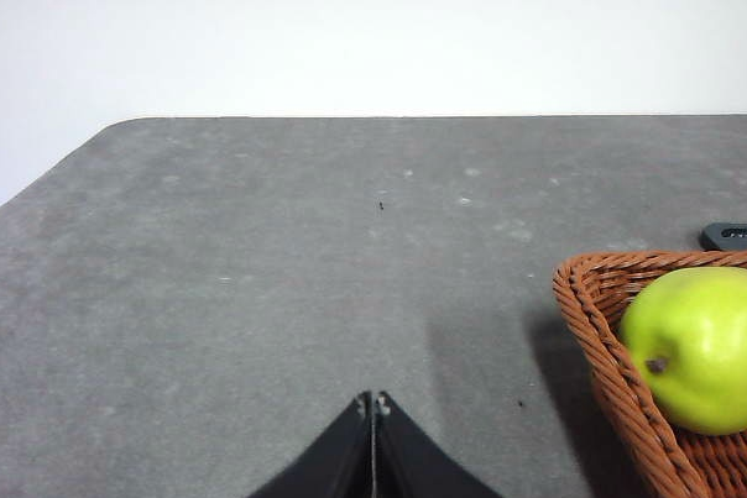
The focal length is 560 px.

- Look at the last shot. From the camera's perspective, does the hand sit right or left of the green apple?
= left
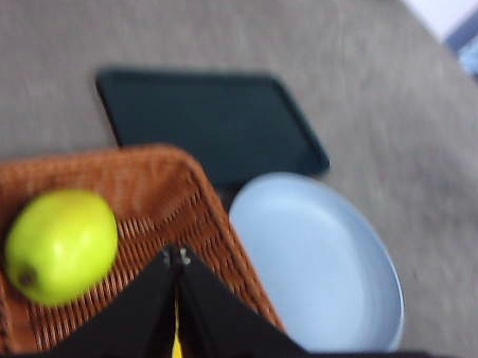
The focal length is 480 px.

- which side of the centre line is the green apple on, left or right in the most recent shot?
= left
